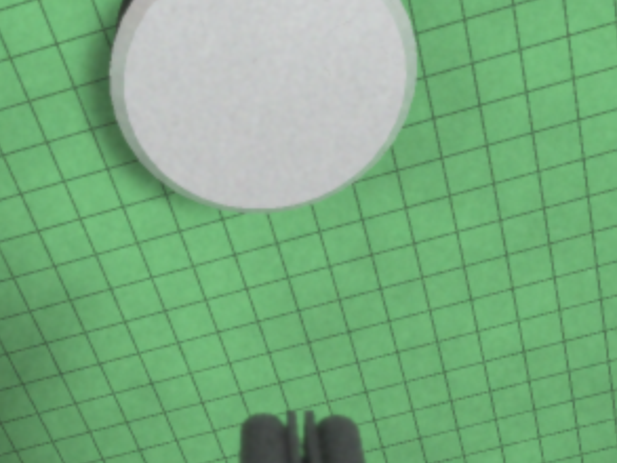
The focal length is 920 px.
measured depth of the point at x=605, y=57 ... 29.6cm.
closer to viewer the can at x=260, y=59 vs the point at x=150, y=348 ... The can at x=260, y=59.
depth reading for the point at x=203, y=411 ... 35.3cm.
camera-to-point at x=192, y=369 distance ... 34.2cm.
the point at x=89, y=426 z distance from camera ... 35.0cm.
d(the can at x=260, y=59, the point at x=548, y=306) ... 16.1cm.
